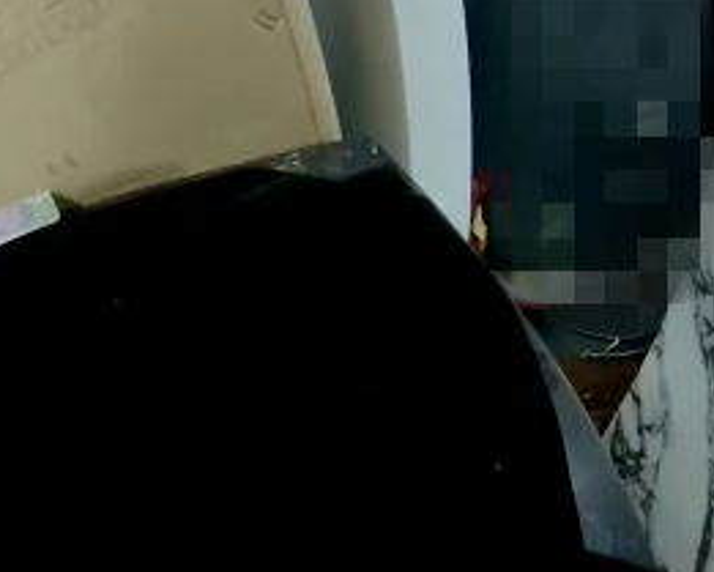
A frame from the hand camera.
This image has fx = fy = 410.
Depth to pixel (121, 28), please.
A) 253 mm
B) 515 mm
Answer:
A)
Does pixel (108, 36) or pixel (447, 80) sit farther from the camera?
A) pixel (108, 36)
B) pixel (447, 80)
Answer:
B)
What's farther from the viewpoint: pixel (499, 228) or pixel (50, 108)?
A) pixel (50, 108)
B) pixel (499, 228)
Answer:
B)
What depth does the camera see pixel (488, 34) at?
A) 710 mm
B) 1492 mm
Answer:
A)
Where along the depth axis is pixel (56, 135), counting from the camera?
A) 290 mm
B) 620 mm
Answer:
A)
How far apart are pixel (50, 108) and pixel (108, 36) in real space, point to point?
A) 23 mm
B) 44 mm
C) 86 mm
Answer:
C)
Estimate the true distance between pixel (121, 28) and pixel (56, 135).
A) 65 mm
B) 218 mm
C) 119 mm
Answer:
C)
